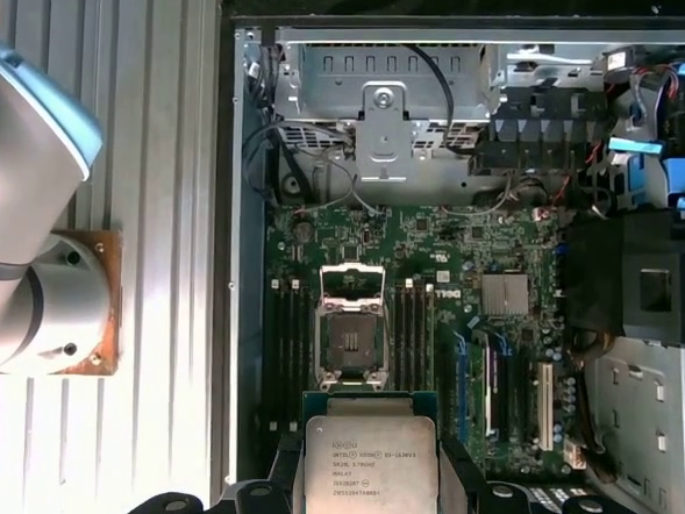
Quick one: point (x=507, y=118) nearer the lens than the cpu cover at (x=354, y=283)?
Yep.

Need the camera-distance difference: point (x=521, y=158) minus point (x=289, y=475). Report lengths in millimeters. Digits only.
291

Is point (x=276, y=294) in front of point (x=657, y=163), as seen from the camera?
Nope.

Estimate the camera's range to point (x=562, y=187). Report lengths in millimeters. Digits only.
466

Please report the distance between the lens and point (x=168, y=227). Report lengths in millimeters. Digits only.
508

